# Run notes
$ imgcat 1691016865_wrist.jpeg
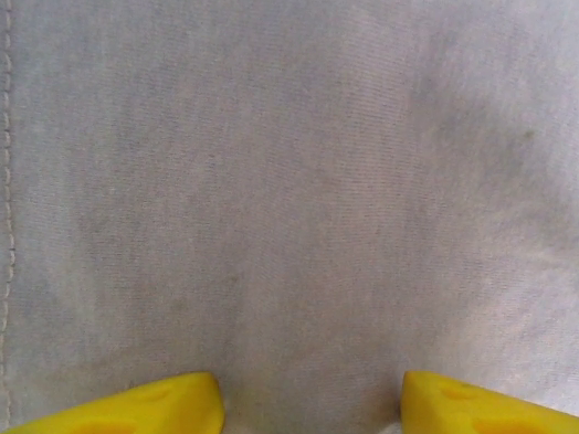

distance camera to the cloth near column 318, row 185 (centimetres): 8.0
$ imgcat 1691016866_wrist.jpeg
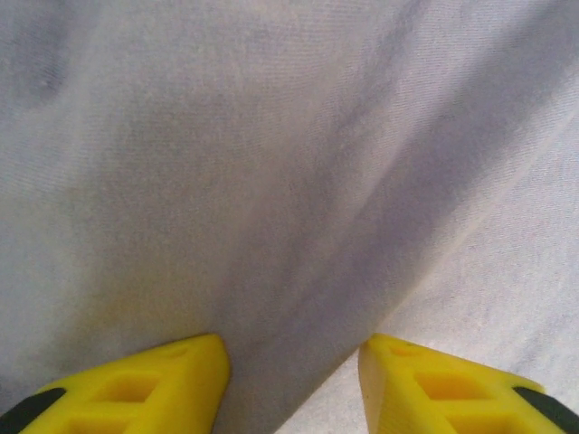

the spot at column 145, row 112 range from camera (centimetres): 7.4
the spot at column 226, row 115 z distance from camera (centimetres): 7.8
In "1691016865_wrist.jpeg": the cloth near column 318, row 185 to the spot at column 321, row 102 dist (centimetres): 1.5
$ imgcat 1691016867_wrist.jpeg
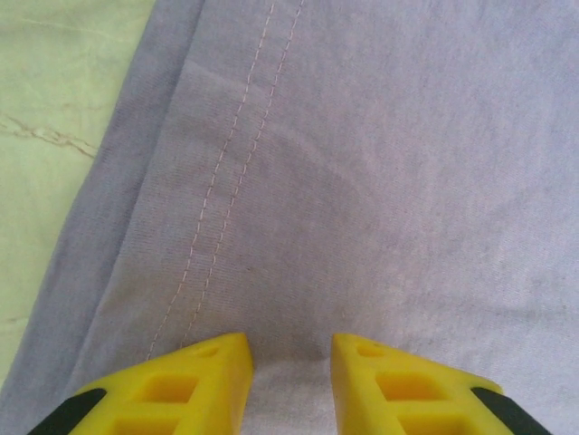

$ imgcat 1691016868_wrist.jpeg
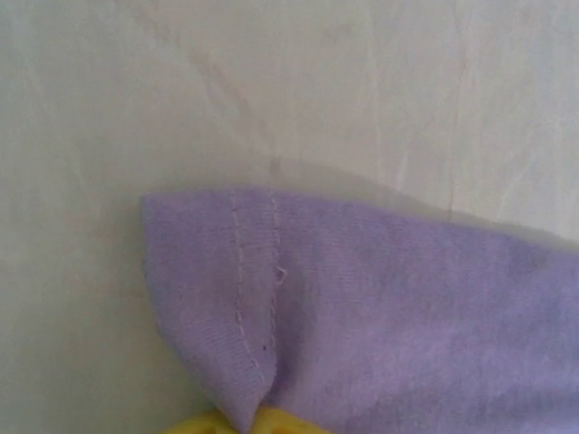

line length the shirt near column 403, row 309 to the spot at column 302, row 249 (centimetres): 2.2
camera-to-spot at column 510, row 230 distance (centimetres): 9.9
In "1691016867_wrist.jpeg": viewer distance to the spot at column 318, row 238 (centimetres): 9.3
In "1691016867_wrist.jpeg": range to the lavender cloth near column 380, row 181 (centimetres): 9.6
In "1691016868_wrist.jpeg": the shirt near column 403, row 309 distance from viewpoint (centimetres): 9.3
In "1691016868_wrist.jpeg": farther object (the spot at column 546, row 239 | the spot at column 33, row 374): spot at column 546, row 239
